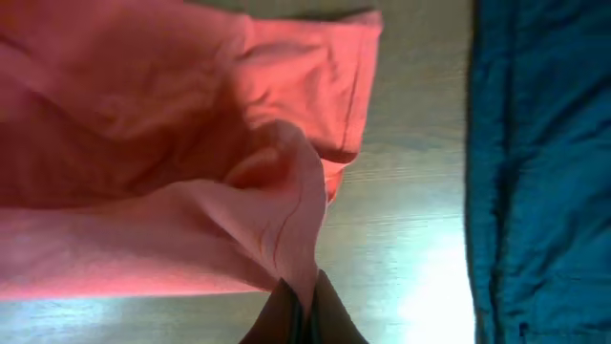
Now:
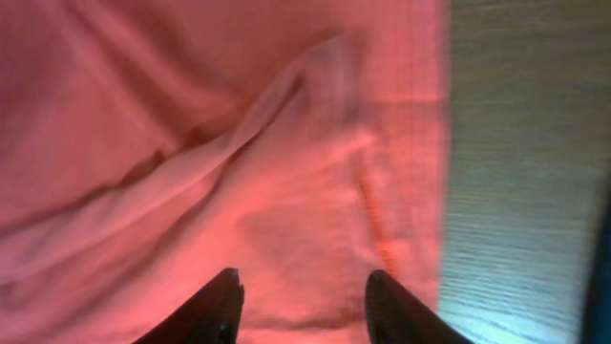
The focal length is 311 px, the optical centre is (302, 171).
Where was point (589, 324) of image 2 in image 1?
[468, 122]
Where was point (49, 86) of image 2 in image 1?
[138, 36]
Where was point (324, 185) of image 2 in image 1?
[331, 75]
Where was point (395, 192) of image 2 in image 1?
[371, 72]
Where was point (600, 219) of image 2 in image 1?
[466, 69]
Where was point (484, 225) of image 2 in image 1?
[417, 81]
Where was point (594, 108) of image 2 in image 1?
[456, 15]
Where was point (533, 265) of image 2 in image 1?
[441, 98]
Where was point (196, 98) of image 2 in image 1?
[250, 32]
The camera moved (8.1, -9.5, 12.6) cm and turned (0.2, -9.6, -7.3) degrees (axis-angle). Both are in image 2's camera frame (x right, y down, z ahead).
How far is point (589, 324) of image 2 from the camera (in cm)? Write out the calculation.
Match in image 1: (468, 122)
Lens distortion: small
With the camera's turn undone = (468, 122) rotated by (-0.2, 9.6, 7.3) degrees = (548, 145)
Parallax in y = 145 - 324 = -179 px
Pixels from centre = 145 - 171 = -26 px
Depth = (focal length * move down - pixels from centre * move ahead) / parallax = (311 * (-9.5) - (-26) * 12.6) / (-179) = (-2954.5 - (-327.6)) / (-179) = -2626.9 / (-179) = 14.7 cm
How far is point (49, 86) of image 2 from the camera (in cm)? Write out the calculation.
Match in image 1: (138, 36)
Lens distortion: small
With the camera's turn undone = (138, 36) rotated by (-0.2, 9.6, 7.3) degrees = (216, 31)
Parallax in x = 216 - 49 = 167 px
Pixels from centre = 216 - 302 = -86 px
Depth = (focal length * move right - pixels from centre * move ahead) / parallax = (311 * 8.1 - (-86) * 12.6) / 167 = (2519.1 - (-1083.6)) / 167 = 3602.7 / 167 = 21.6 cm
